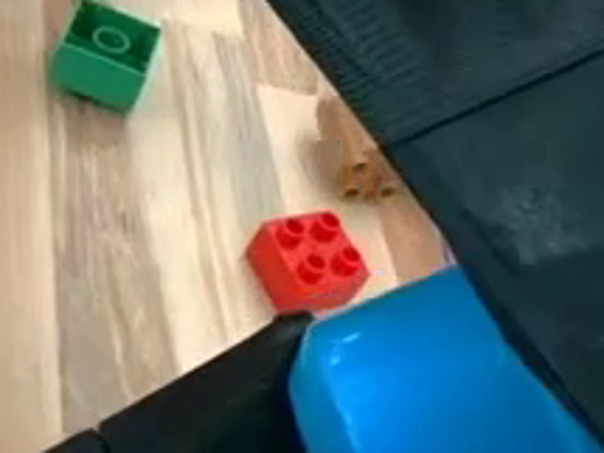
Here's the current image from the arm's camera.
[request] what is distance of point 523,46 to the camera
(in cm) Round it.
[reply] Around 8 cm.
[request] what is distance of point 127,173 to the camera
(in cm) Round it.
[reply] Around 36 cm.
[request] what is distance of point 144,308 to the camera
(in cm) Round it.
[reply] Around 32 cm.
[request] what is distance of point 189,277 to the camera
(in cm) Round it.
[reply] Around 34 cm.
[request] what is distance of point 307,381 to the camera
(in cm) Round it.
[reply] Around 9 cm.
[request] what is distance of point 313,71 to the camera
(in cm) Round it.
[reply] Around 45 cm.
